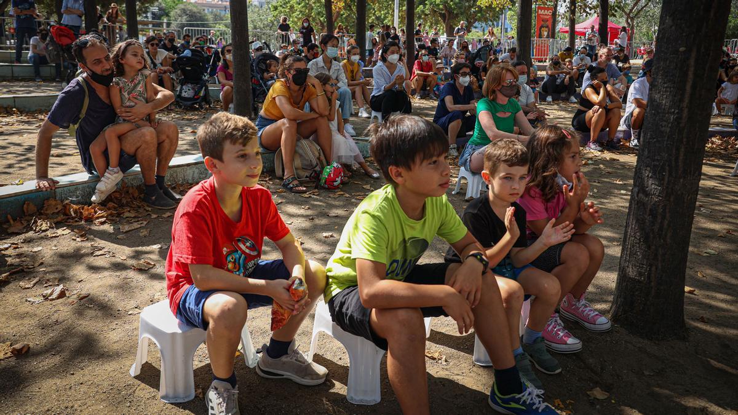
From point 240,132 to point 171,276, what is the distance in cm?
74

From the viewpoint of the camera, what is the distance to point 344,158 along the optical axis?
22.3 ft

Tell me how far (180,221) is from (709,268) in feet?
13.1

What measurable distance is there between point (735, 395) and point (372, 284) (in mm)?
1979

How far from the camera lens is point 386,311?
237 cm

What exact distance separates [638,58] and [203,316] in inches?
1994

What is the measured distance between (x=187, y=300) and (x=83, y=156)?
11.1ft

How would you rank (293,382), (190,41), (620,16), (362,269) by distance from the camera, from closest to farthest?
(362,269) < (293,382) < (190,41) < (620,16)

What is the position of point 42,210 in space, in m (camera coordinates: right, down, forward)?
(-2.86, 0.03, 5.03)

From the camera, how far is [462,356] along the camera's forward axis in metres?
3.20

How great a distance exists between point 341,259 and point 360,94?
9.80 metres

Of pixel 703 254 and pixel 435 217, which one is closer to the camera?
pixel 435 217

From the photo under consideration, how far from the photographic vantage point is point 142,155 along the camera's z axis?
207 inches

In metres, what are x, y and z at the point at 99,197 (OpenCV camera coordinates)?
(-2.41, -0.09, 5.15)

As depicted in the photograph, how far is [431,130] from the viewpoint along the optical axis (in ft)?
8.21

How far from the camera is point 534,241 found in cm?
322

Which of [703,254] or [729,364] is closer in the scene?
[729,364]

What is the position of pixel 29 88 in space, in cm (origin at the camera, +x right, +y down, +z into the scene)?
(-807, -283, 1369)

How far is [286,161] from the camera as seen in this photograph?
20.8 ft

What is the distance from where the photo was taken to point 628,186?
695cm

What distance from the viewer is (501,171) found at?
290cm

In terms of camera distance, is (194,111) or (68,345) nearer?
(68,345)

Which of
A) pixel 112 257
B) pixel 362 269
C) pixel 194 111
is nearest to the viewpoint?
pixel 362 269
